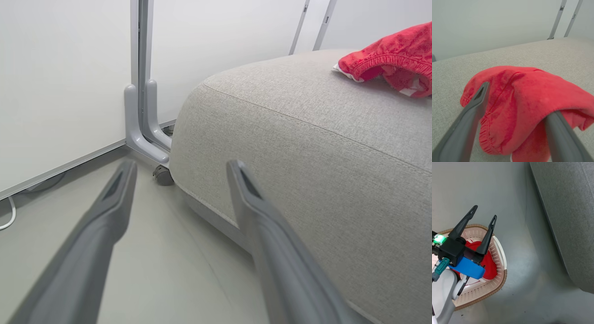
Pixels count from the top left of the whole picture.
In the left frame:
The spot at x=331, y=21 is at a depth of 121 centimeters.
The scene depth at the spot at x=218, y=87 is 42 centimeters.
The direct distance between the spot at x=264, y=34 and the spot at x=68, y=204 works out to 106 centimeters.
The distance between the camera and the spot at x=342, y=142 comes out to 32 centimeters.
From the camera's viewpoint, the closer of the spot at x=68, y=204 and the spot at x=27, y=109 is the spot at x=27, y=109.
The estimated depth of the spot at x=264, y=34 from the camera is 110 centimeters.
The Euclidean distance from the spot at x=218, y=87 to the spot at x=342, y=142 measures 21 centimeters.
